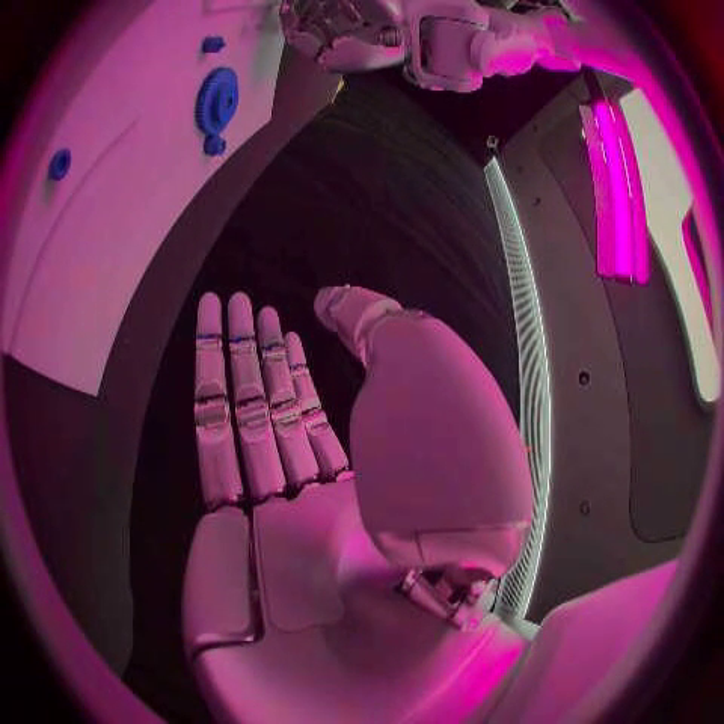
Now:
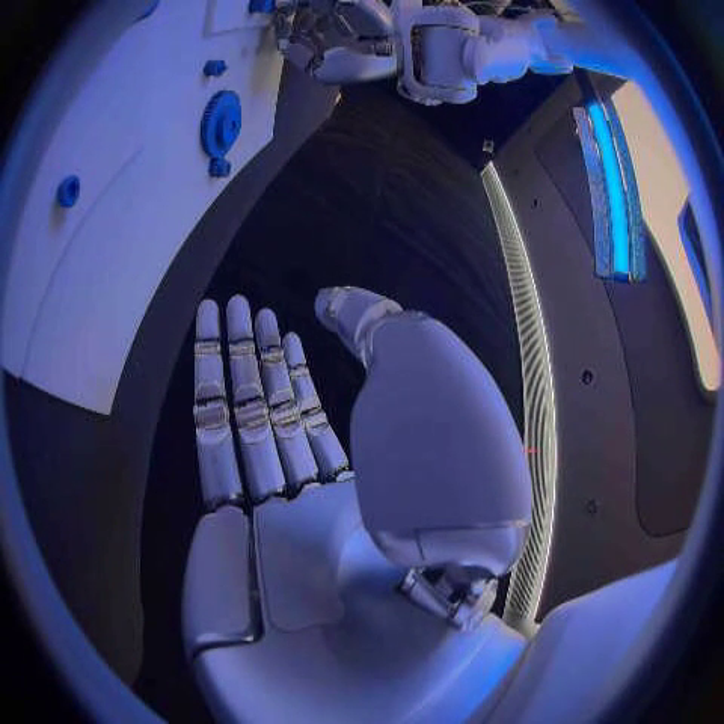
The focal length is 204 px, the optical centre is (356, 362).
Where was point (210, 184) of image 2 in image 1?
[204, 162]
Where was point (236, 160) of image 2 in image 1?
[231, 139]
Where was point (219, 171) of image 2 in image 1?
[214, 148]
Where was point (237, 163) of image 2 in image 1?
[233, 143]
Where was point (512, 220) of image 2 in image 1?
[514, 218]
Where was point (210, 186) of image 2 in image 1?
[204, 163]
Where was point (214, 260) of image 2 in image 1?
[208, 242]
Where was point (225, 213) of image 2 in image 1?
[220, 193]
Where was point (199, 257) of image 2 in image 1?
[192, 238]
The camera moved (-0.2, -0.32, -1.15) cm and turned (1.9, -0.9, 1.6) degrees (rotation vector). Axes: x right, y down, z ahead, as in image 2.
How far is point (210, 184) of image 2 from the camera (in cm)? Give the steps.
Same point in image 1: (204, 162)
Lens distortion: too large to triangulate
Depth by eye ~ 16.9 cm
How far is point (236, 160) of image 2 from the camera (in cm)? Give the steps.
Same point in image 1: (231, 139)
Lens distortion: too large to triangulate
Depth by eye ~ 19.5 cm
